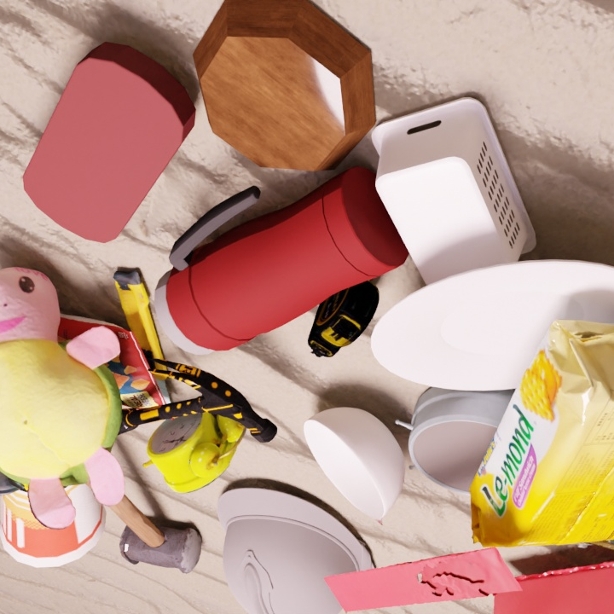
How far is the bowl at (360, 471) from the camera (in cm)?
74.0
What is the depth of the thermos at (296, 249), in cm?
58.5
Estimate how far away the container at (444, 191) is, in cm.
53.1
